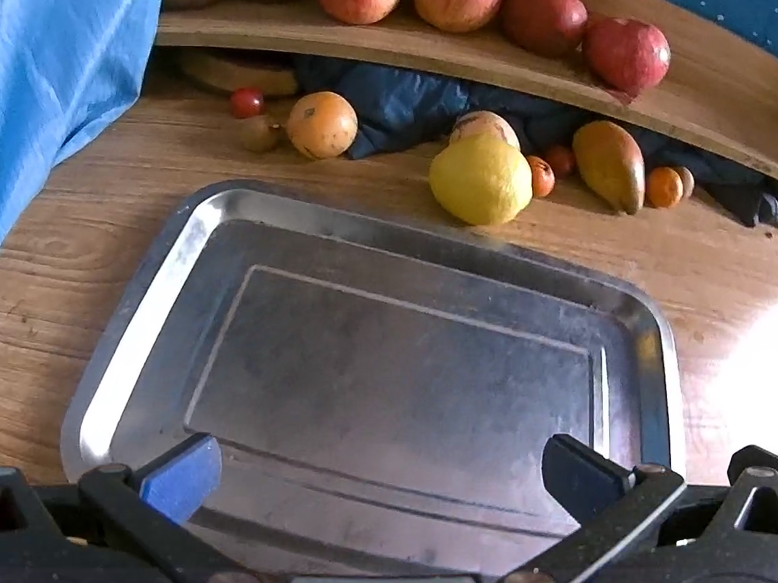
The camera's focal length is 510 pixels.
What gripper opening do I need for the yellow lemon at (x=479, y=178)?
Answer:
65 millimetres
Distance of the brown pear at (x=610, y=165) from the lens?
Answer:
351 millimetres
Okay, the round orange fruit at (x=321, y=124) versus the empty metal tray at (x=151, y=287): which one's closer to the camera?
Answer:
the empty metal tray
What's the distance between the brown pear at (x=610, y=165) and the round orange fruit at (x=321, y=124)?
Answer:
221 millimetres
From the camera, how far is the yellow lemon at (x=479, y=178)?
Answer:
308 millimetres
